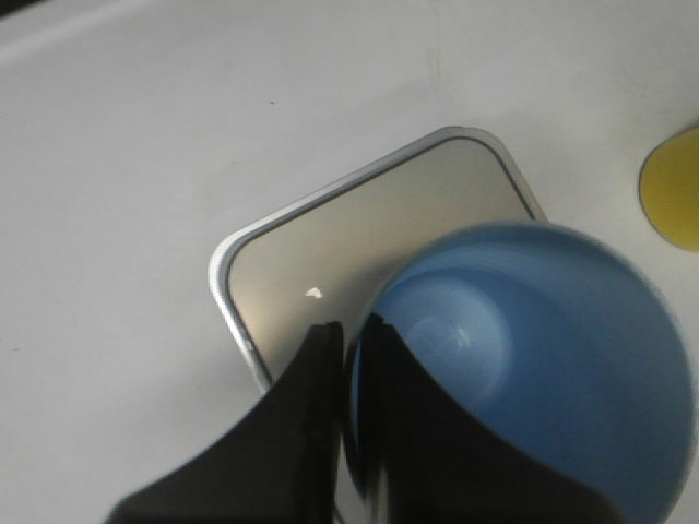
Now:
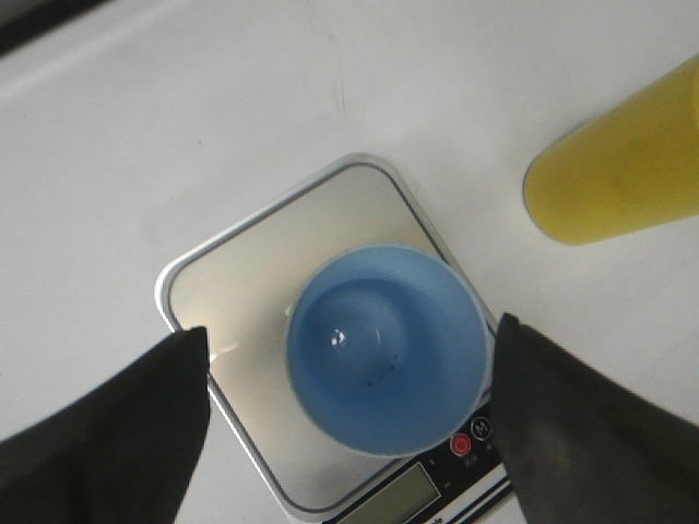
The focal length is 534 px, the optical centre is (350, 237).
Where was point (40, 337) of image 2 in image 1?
[75, 311]
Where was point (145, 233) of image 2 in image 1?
[202, 199]
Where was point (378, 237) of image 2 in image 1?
[480, 222]
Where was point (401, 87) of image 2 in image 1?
[503, 54]
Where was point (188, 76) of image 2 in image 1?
[261, 24]
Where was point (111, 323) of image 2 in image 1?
[157, 301]
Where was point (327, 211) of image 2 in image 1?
[421, 187]
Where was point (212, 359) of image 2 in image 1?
[277, 352]
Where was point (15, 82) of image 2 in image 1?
[66, 15]
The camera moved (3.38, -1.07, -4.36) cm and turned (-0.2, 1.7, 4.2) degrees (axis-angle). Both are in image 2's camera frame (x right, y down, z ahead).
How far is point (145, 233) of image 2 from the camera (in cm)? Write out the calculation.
Same point in image 1: (202, 199)
Lens distortion: small
With the camera's turn undone = (202, 199) rotated by (0.2, -1.7, -4.2) degrees = (182, 208)
Disparity in x = 182 − 145 = 37 px
Pixels from centre = 182 − 350 = -168 px
Depth = (focal length × move right − pixels from centre × move ahead) / disparity = (534 × 3.38 − (-168) × (-4.36)) / 37 = (1804.92 − 732.48) / 37 = 1072.44 / 37 = 29.0 cm
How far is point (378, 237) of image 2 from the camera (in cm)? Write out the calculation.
Same point in image 1: (480, 222)
Lens distortion: small
With the camera's turn undone = (480, 222) rotated by (0.2, -1.7, -4.2) degrees = (462, 211)
Disparity in x = 462 − 378 = 84 px
Pixels from centre = 462 − 350 = 112 px
Depth = (focal length × move right − pixels from centre × move ahead) / disparity = (534 × 3.38 − 112 × (-4.36)) / 84 = (1804.92 − (-488.32)) / 84 = 2293.24 / 84 = 27.3 cm
